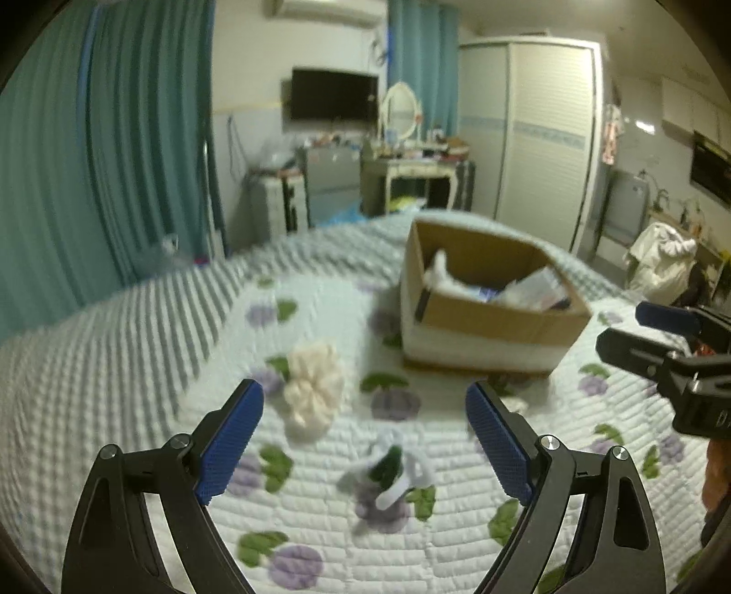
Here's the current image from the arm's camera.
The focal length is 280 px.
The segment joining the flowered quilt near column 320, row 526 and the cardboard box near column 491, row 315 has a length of 24 cm.
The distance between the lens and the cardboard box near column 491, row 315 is 24 cm.
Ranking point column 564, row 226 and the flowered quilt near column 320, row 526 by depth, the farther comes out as point column 564, row 226.
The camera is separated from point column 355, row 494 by 20 cm.
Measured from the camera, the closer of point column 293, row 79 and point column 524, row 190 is point column 293, row 79.
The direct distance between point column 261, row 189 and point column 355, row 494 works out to 168 cm.
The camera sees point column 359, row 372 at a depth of 30 cm.
